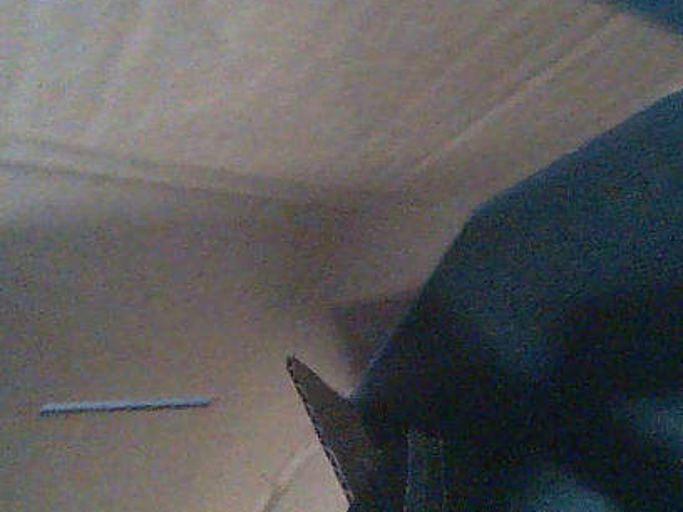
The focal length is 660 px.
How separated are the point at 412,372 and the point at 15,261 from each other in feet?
0.235

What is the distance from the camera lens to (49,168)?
8.3 cm

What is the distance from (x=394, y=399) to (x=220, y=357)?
3.6 centimetres

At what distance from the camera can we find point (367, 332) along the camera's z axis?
135 millimetres

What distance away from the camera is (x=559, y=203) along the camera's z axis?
99 millimetres

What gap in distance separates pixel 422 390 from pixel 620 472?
43 millimetres

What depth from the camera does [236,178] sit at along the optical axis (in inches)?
3.59

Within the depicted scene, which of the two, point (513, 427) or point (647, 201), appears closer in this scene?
point (647, 201)

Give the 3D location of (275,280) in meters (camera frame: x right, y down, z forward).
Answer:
(-0.011, 0.004, 0.115)

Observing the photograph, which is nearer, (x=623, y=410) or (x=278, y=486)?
(x=623, y=410)

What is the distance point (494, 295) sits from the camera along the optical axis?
111mm

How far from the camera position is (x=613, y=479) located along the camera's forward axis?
0.302 feet

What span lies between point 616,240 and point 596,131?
0.052ft

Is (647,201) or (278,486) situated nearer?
(647,201)

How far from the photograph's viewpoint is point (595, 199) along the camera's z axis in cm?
9.3

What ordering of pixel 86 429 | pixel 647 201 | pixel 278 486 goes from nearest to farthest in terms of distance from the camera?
pixel 647 201 < pixel 86 429 < pixel 278 486

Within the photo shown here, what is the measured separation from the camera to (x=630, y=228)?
8.9cm

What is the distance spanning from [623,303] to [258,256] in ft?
0.188

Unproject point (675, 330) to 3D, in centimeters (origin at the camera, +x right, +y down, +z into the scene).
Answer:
(4.5, 1.0, 8.4)

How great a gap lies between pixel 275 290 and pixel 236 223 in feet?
0.066

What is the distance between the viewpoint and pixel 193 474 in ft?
0.516

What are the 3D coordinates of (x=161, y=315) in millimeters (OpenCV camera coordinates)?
(-30, 10, 112)

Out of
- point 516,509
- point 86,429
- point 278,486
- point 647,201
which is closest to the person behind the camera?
point 647,201
